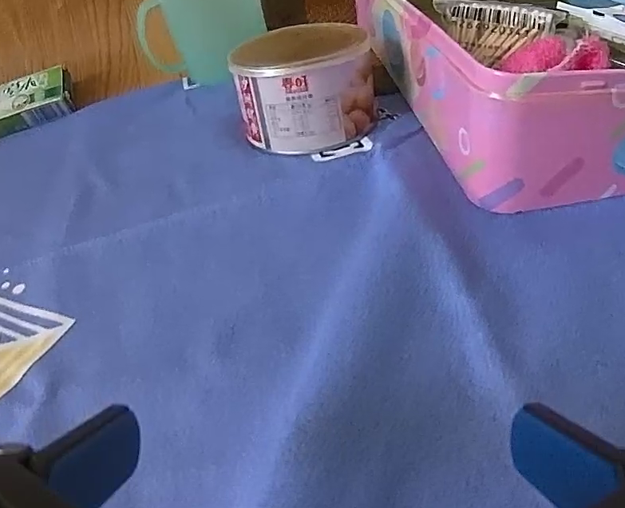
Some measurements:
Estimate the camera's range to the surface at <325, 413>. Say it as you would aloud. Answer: one hundred ninety-seven millimetres
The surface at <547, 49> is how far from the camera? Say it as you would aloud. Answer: two hundred forty-eight millimetres
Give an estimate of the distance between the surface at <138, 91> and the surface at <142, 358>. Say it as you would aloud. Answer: three hundred eleven millimetres
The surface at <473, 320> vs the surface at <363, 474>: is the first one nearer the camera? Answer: nope
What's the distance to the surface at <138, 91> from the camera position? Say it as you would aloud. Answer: four hundred seventy-four millimetres
